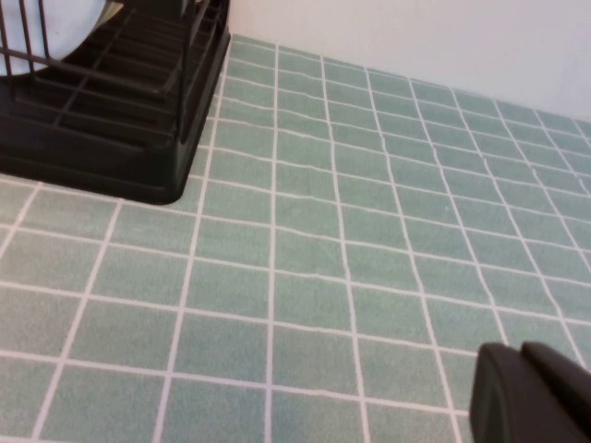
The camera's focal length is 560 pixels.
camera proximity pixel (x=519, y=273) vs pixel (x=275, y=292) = pixel (x=275, y=292)
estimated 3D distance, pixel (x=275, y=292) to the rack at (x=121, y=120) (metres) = 0.146
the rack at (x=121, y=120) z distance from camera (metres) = 0.339
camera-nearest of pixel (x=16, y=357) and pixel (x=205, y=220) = pixel (x=16, y=357)
